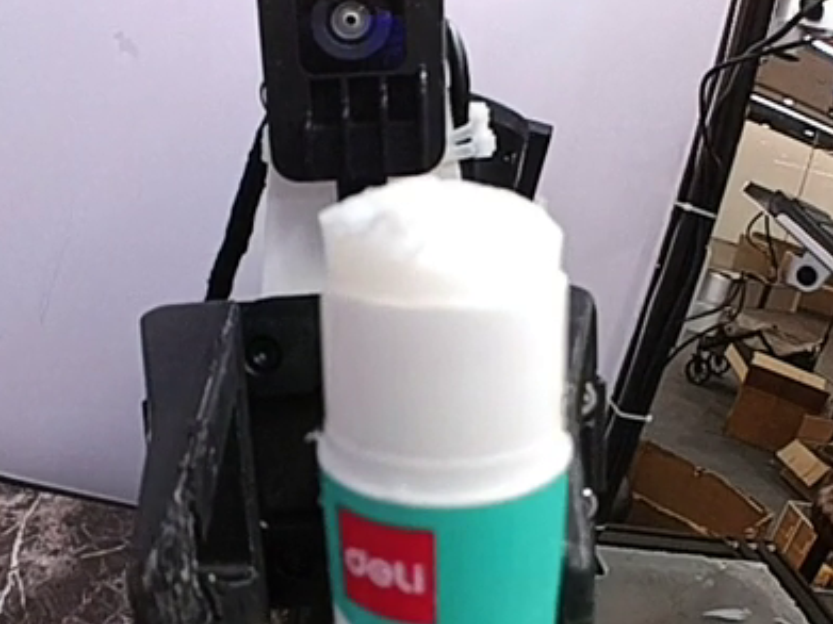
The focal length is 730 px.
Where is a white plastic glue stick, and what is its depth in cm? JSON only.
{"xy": [446, 446], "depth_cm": 5.6}
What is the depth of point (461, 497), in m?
0.056
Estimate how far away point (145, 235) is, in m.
0.593
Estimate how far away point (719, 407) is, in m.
3.716
